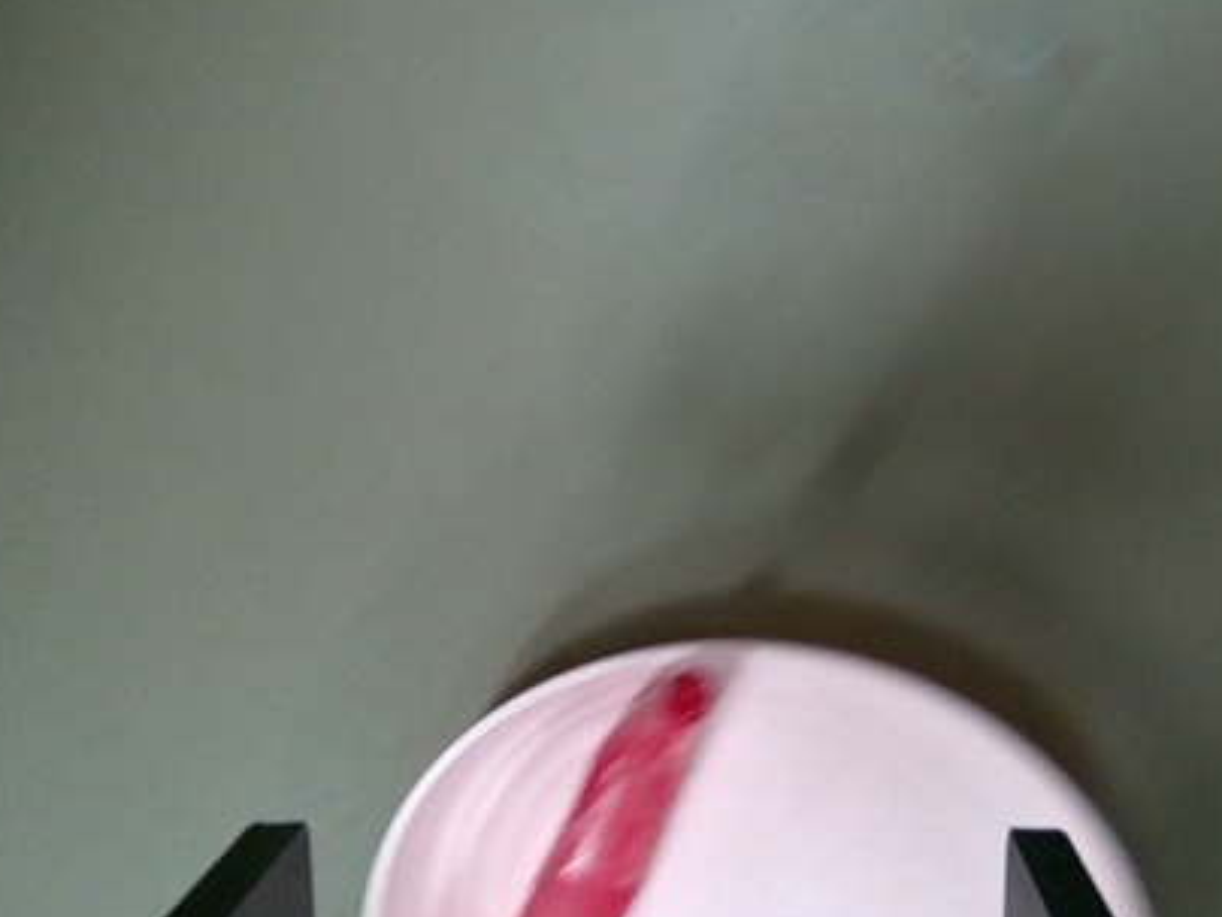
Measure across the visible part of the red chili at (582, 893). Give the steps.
True span: about 2.4 cm
Edge pixels: (540, 872), (624, 914)
Span in the image = sqrt((624 - 540)^2 + (914 - 872)^2) = 94 px
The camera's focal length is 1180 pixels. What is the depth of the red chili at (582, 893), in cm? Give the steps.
Depth = focal length * true span / span in the image = 1180 * 2.4 / 94 = 30.1 cm
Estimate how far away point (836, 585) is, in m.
0.284
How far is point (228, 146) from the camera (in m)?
0.276
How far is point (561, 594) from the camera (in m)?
0.294
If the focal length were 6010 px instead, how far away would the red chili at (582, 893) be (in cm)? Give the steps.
Depth = focal length * true span / span in the image = 6010 * 2.4 / 94 = 153.4 cm
